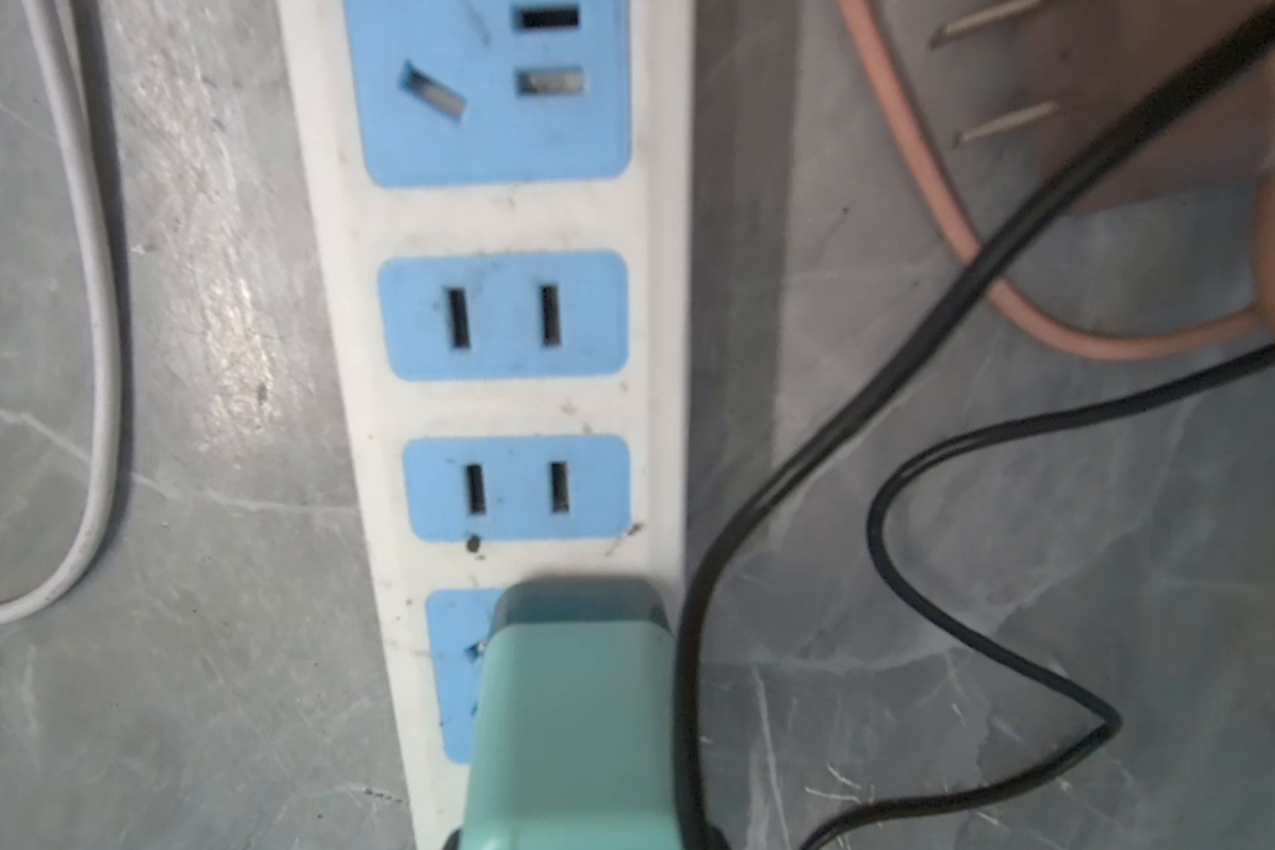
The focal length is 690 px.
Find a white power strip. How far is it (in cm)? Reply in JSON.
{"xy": [486, 2], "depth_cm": 7.9}
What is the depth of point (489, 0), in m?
0.08
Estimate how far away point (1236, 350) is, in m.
0.12
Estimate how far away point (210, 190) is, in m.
0.12
